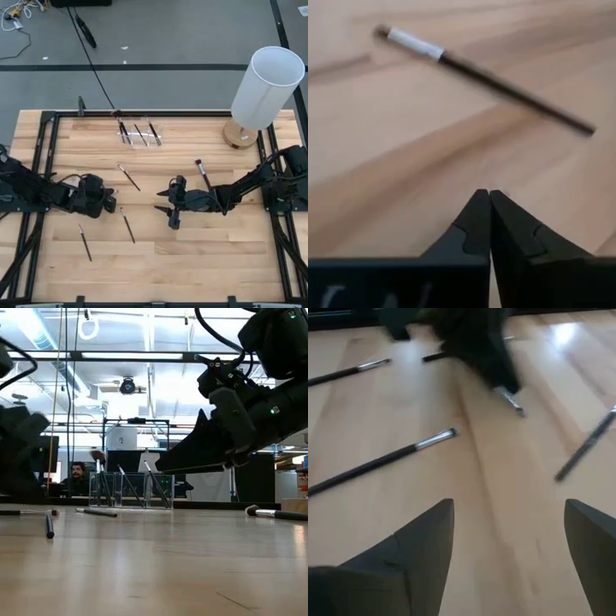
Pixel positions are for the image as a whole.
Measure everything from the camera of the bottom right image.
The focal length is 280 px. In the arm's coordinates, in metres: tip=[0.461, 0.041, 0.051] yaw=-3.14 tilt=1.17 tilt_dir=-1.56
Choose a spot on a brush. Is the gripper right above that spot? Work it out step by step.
Brush: pixel (368, 466)
Going straight down, the gripper lands at: (505, 580)
Offset right in the picture ≈ -0.101 m
Offset up in the picture ≈ 0.084 m
Picture right, in the arm's axes = (cos(yaw), sin(yaw)) = (cos(-3.14), sin(-3.14)) = (-1.000, -0.002)
Picture up, in the arm's axes = (-sin(yaw), cos(yaw)) = (0.002, -1.000)
Move = offset right * picture right + offset up * picture up = -0.101 * (-1.000, -0.002) + 0.084 * (0.002, -1.000) = (0.101, -0.084) m
New position = tip + move = (0.461, 0.041) + (0.101, -0.084) = (0.562, -0.043) m
Distance to move = sqrt(0.101^2 + (-0.084)^2) = 0.131 m
Lined up (within 0.02 m)? 0.131 >= 0.02, so no
